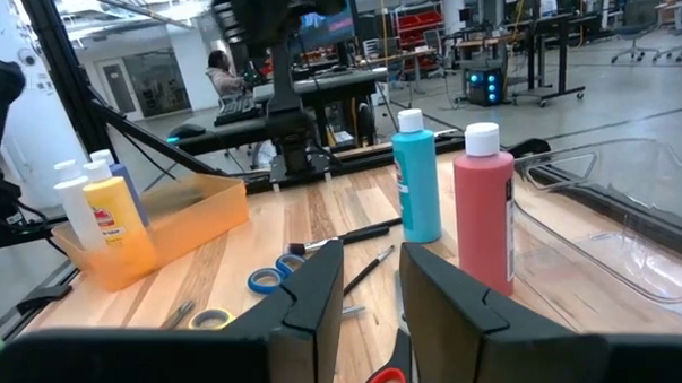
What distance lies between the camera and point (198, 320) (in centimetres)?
38.7

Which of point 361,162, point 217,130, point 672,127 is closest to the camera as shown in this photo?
point 361,162

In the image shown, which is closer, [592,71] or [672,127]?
[672,127]

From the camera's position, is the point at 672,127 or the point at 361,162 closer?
the point at 361,162

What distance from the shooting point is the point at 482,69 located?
185.07 inches

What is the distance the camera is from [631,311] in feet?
0.997

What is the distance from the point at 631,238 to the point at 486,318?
1.436 ft

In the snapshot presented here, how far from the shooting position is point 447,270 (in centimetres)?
8.2

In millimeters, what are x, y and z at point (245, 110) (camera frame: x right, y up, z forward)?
(-336, 288, 1301)

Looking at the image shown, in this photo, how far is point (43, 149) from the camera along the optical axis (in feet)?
11.395

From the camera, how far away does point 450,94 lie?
17.117ft

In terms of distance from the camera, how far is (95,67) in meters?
4.276

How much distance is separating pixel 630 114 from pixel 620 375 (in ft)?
14.787

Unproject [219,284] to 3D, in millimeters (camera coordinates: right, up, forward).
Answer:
(-152, -117, 459)

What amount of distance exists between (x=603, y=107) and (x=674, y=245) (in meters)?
4.393

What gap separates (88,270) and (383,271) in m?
0.426

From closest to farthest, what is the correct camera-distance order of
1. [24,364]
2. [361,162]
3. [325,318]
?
[24,364] → [325,318] → [361,162]

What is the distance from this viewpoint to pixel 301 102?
70.1 cm

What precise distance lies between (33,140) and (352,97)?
3.649 meters

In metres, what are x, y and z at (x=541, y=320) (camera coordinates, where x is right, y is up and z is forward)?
(0.034, -0.022, 0.062)

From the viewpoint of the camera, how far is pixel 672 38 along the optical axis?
501.8 cm

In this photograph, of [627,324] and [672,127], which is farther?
[672,127]

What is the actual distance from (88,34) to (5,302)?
3.203m
